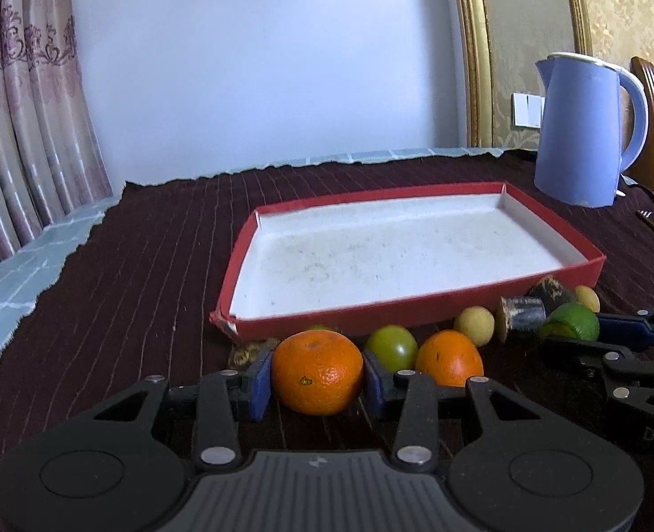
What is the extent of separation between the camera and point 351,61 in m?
0.803

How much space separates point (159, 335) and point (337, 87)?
836mm

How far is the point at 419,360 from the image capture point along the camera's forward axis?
172mm

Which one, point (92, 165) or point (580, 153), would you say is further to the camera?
point (92, 165)

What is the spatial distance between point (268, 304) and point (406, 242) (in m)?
0.155

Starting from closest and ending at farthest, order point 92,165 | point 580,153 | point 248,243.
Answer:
1. point 248,243
2. point 580,153
3. point 92,165

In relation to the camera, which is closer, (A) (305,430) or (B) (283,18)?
(A) (305,430)

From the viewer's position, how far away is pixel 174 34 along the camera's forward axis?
2.515 feet

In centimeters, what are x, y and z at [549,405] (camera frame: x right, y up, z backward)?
(13.3, -8.1, -15.5)

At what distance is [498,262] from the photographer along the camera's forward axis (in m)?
0.290

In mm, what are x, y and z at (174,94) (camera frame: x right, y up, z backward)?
(-471, 541, -872)

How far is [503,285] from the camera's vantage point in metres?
0.214

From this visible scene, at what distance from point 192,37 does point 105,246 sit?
74.8 centimetres

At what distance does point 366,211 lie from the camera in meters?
0.382

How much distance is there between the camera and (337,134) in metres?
0.921

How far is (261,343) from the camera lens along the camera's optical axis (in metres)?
0.211

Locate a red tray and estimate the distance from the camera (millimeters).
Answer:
(410, 312), 219 millimeters

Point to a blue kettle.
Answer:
(589, 129)

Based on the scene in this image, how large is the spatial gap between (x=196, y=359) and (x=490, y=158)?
0.619 meters
